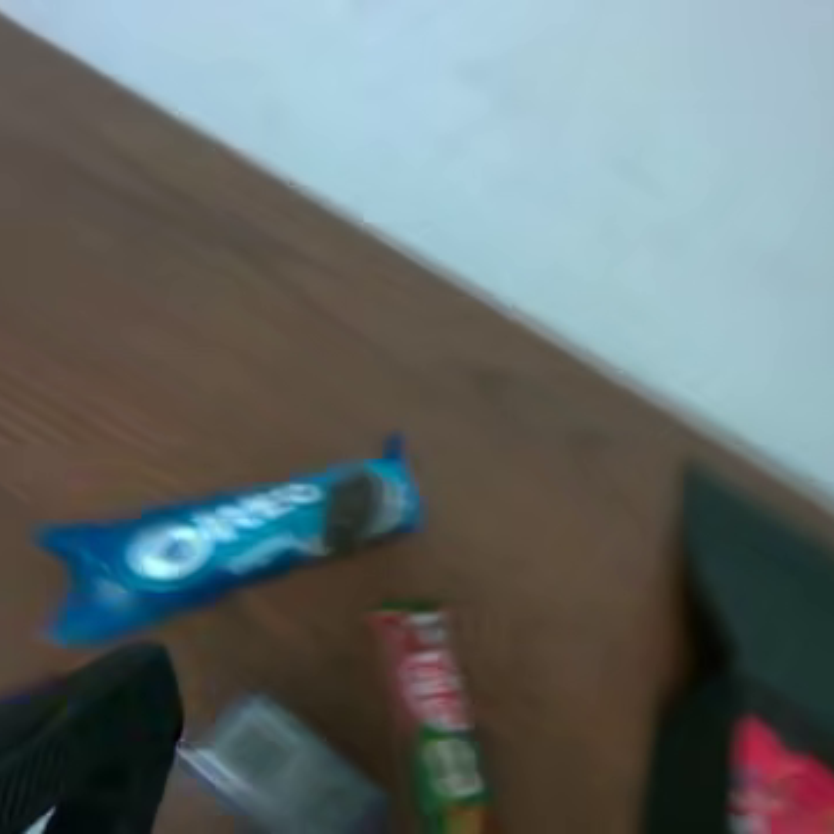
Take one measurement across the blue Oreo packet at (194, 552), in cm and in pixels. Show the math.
True size ≈ 16.4 cm
Edge pixels: (72, 584), (417, 495)
Size in pixels = √((417 - 72)² + (584 - 495)²) = 356 px
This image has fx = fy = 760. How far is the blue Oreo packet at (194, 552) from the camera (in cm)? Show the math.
Distance from the camera = focal length × true size / size in pixels = 760 × 16.4 / 356 = 35.0 cm
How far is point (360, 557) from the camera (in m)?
0.412
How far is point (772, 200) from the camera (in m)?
0.569
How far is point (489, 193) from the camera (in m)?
0.612
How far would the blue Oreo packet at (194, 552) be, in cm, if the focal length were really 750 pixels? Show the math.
Distance from the camera = focal length × true size / size in pixels = 750 × 16.4 / 356 = 34.6 cm
